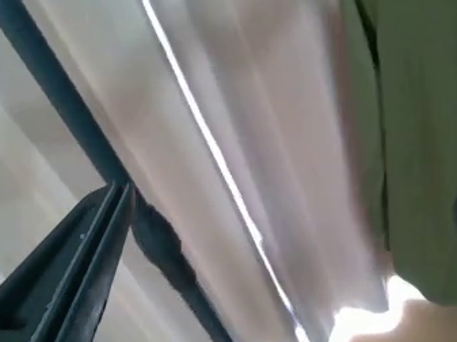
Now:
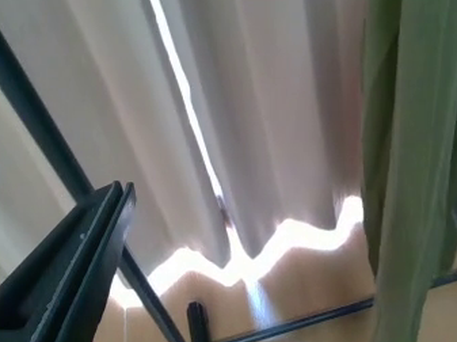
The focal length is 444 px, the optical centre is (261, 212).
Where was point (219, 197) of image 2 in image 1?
[291, 312]
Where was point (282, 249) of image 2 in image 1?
[346, 337]
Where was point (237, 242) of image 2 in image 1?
[306, 339]
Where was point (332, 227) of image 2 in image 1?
[386, 309]
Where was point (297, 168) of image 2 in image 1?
[352, 274]
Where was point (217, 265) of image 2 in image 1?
out of view
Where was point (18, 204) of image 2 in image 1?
out of view
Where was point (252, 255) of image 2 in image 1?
out of view
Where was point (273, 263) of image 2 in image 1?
out of view
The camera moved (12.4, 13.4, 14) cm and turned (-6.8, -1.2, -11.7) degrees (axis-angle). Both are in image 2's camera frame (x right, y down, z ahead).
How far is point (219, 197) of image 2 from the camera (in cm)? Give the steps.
In image 1: (291, 312)
Lens distortion: small
Corrected for the turn = (291, 312) rotated by (6.8, 1.2, 11.7) degrees = (284, 263)
Shift in y = 263 − 197 = 66 px
Pixels from centre = 263 − 212 = 51 px
Depth = (focal length × move down − pixels from centre × move ahead) / shift = (444 × 13.4 − 51 × 14) / 66 = (5949.6 − 714) / 66 = 5235.6 / 66 = 79.3 cm
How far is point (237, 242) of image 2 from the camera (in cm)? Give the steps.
In image 1: (306, 339)
Lens distortion: small
Corrected for the turn = (306, 339) rotated by (6.8, 1.2, 11.7) degrees = (293, 291)
Shift in x = 293 − 237 = 56 px
Pixels from centre = 293 − 261 = 32 px
Depth = (focal length × move right − pixels from centre × move ahead) / shift = (444 × 12.4 − 32 × 14) / 56 = (5505.6 − 448) / 56 = 5057.6 / 56 = 90.3 cm
